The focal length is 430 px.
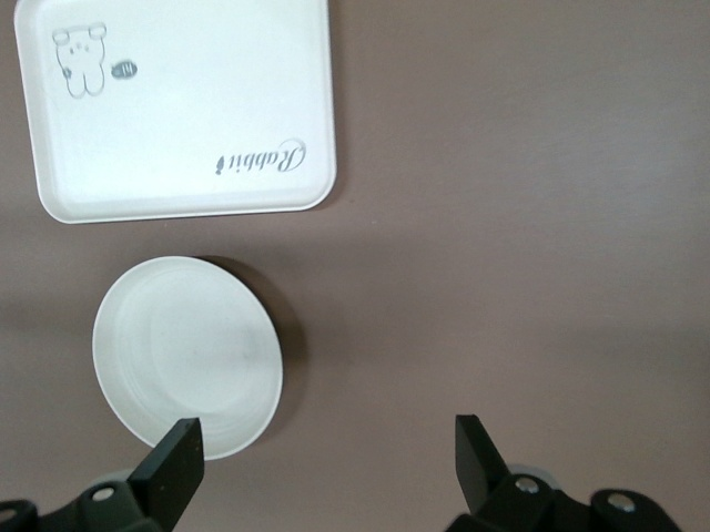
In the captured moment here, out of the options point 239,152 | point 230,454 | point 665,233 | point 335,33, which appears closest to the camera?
point 665,233

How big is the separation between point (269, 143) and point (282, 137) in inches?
0.53

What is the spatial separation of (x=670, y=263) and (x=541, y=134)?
0.456 feet

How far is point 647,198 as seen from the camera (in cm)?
32.4

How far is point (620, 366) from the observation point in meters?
0.342

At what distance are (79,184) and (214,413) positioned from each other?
26.7 centimetres

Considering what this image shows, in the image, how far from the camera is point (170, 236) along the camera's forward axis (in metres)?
0.415

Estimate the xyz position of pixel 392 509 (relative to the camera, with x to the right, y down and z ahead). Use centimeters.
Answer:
(3.2, 22.6, 39.8)

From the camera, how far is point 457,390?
37.3 centimetres

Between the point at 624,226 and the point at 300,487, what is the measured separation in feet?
1.215

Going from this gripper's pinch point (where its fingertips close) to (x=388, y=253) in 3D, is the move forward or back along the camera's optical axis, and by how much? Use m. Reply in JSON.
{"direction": "forward", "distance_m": 0.208}

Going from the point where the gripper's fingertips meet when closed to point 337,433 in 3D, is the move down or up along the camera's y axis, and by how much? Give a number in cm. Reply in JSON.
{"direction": "down", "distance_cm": 9.6}

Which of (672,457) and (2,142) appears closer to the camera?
(672,457)

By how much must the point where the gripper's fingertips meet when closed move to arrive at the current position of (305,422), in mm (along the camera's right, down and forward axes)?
(-39, 88, 244)

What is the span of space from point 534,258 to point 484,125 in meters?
0.114

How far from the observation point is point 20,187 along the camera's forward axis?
44.3 centimetres

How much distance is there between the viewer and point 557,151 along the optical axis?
0.333 m

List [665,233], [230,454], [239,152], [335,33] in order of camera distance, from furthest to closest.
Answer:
[230,454], [239,152], [335,33], [665,233]

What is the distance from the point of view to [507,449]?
0.369 m

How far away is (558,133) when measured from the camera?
33.1cm

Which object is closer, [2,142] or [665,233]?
[665,233]

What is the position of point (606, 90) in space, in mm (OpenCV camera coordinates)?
(187, -134, 320)

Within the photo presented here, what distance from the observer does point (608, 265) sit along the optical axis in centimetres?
33.5

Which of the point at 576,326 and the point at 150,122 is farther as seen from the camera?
the point at 150,122

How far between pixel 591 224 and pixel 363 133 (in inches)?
7.78

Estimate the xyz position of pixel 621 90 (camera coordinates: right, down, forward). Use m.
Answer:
(0.198, -0.133, 0.318)

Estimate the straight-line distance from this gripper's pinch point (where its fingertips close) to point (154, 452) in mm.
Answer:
63
